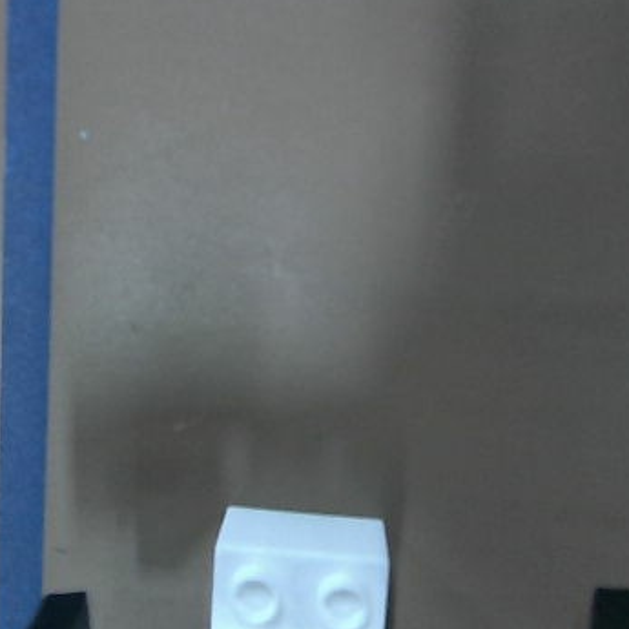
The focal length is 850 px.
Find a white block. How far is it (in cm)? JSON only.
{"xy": [301, 578], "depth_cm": 15.6}
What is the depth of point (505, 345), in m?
0.17
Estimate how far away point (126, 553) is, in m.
0.18
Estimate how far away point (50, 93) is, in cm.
16.5
